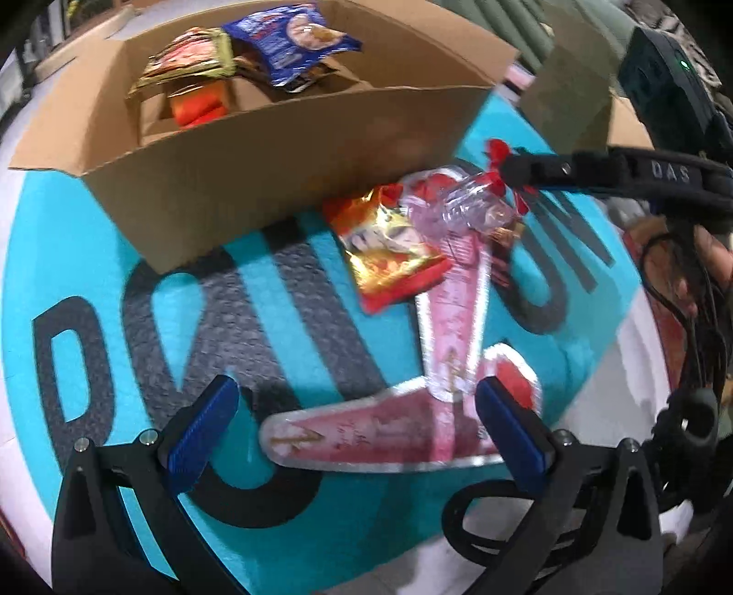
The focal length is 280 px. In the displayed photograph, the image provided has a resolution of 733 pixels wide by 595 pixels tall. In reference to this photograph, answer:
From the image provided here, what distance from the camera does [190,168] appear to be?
85 mm

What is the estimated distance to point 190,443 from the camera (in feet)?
0.216

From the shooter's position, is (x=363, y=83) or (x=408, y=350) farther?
(x=363, y=83)

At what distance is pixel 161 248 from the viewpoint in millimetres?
115

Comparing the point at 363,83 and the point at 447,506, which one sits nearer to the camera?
the point at 447,506

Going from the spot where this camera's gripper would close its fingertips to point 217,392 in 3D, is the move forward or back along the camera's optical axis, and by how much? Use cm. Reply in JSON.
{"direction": "back", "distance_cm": 4.0}

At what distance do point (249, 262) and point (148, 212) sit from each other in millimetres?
67

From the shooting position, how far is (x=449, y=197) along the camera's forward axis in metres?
0.161

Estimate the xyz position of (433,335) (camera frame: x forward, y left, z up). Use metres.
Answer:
(0.149, -0.041, -0.023)

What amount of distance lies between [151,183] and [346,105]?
83 millimetres

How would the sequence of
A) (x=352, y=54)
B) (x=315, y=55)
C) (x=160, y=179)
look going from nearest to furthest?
(x=160, y=179) → (x=315, y=55) → (x=352, y=54)

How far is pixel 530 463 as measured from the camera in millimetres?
59

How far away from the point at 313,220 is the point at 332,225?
0.014 metres

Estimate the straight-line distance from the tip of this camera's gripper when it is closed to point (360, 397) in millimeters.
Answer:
18

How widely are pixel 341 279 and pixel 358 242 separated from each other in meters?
0.023

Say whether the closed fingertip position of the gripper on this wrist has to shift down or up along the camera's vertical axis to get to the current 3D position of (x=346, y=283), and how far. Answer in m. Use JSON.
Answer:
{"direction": "up", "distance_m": 0.040}

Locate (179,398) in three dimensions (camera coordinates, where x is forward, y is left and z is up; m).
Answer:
(0.115, 0.091, -0.053)

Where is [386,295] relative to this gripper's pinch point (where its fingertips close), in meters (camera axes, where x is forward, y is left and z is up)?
(0.020, -0.015, 0.034)

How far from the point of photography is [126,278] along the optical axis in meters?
0.127

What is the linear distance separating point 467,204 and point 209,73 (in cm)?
19.7

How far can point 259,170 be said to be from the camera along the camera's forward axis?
10.9 centimetres

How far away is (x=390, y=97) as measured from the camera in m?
0.102

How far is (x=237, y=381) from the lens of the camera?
12.6cm

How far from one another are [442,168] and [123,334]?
241mm

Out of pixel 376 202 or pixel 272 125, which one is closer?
pixel 272 125

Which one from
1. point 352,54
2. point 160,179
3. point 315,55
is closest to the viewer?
point 160,179

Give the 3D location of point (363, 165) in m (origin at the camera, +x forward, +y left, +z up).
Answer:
(0.149, -0.003, 0.073)
